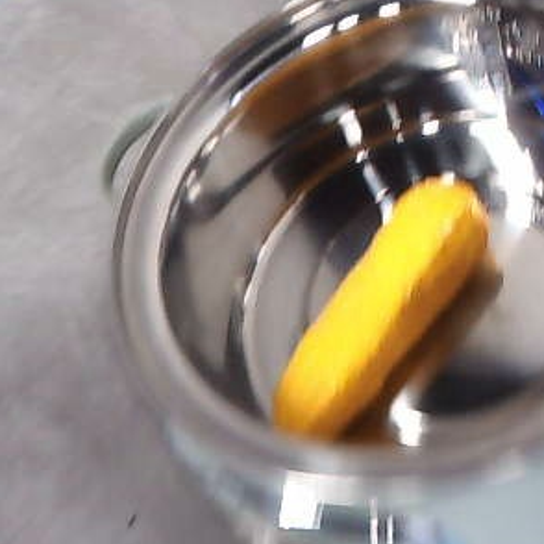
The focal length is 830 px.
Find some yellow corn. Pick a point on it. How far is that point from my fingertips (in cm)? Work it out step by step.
Where the fingertips would meet: at (273, 421), depth ~ 13.4 cm
Yellow corn: at (387, 308), depth ~ 33.9 cm
Forward = object depth - fingertip depth = 33.9 - 13.4 = 20.5 cm
Right of the fingertips ~ 4.6 cm
Down from the fingertips ~ -0.6 cm
Distance = sqrt(forward**2 + right**2 + down**2) = sqrt(20.5**2 + 4.6**2 + (-0.6)**2) = 21.0 cm
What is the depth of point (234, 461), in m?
0.275
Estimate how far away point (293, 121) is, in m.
0.390
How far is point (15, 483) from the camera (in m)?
0.469
